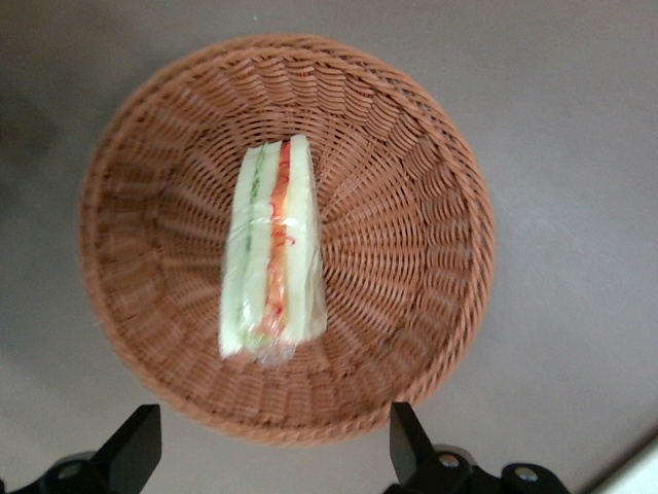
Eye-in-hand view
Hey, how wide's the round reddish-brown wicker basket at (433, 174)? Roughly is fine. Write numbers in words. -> twenty-nine centimetres
